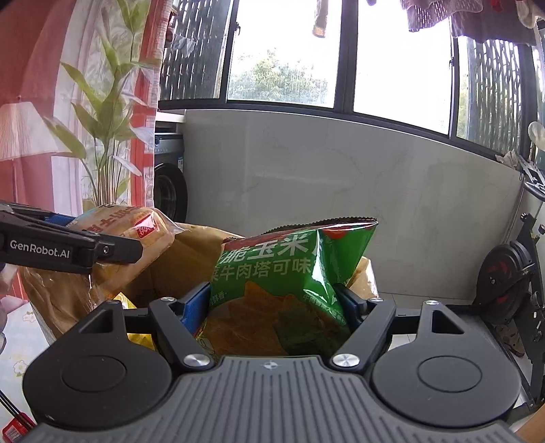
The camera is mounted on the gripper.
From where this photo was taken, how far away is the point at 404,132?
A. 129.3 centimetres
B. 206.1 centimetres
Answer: A
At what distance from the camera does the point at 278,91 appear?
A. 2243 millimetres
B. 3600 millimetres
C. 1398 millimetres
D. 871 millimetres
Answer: C
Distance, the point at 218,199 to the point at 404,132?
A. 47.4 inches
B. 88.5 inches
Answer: A
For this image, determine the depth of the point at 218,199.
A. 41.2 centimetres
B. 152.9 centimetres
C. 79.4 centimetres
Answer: B
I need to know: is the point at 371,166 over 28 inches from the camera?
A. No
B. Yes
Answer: B
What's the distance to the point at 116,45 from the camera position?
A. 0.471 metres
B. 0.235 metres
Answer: A
